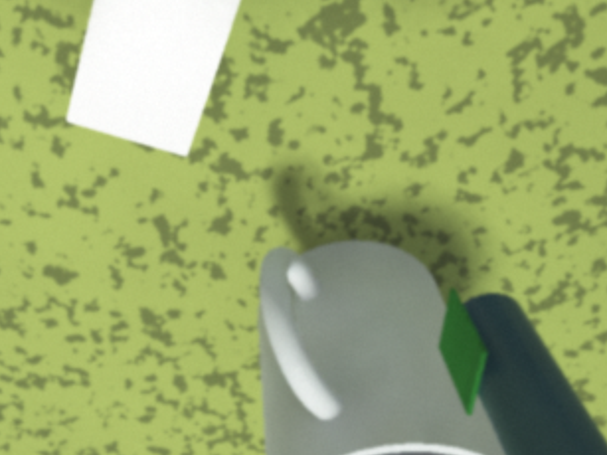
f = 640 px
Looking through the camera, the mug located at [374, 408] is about 21 centimetres away.
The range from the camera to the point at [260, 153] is 25 centimetres.
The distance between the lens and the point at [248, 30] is 22 centimetres.
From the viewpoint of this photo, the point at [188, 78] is 19 centimetres away.
